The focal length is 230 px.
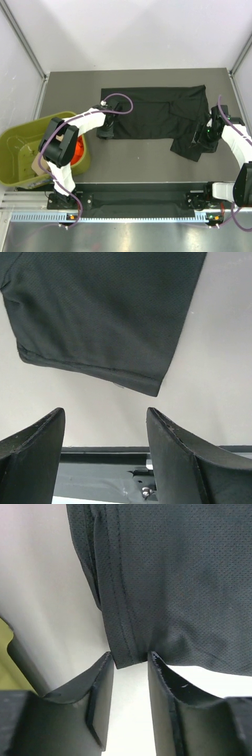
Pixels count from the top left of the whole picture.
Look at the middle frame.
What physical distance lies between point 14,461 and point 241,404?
0.644 ft

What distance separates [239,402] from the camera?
205mm

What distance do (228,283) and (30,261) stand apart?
13.7 cm

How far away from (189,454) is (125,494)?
1.082ft

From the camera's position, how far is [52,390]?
0.810 ft

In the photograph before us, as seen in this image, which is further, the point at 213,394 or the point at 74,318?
the point at 213,394

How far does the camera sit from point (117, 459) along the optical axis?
1.045 feet

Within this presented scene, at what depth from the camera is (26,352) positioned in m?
0.215

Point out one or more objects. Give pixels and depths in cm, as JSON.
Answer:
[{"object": "rail", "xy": [99, 452], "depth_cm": 32.2}]

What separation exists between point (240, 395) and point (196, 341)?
2.63 inches

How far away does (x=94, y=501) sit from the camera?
41.9cm

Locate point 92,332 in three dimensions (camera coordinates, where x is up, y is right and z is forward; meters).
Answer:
(0.038, -0.028, 0.186)

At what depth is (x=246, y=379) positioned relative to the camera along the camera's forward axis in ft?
0.618

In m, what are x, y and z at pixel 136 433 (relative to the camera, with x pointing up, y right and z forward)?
(-0.066, 0.012, 0.266)

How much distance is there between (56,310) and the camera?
0.179m

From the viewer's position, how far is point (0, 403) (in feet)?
0.942

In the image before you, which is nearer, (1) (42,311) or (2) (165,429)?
(2) (165,429)

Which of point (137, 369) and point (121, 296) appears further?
point (137, 369)
